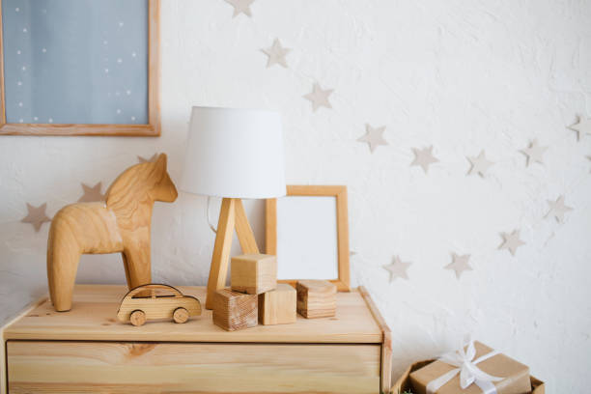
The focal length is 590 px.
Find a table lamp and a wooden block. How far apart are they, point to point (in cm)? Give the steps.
Table lamp: pixel (233, 174), depth ≈ 98.2 cm
Wooden block: pixel (235, 310), depth ≈ 94.9 cm
Gap across the image ≈ 22.2 cm
Depth gap = 98.2 - 94.9 = 3.3 cm
Straight-line distance = √(gap across the image² + depth gap²) = √(22.2² + 3.3²) = 22.4 cm
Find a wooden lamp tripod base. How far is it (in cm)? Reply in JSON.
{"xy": [225, 243], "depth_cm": 104.8}
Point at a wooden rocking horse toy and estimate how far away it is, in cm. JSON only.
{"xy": [107, 229], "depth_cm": 103.5}
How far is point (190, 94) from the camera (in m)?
1.197
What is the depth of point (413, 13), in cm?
119.7
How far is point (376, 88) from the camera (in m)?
1.212
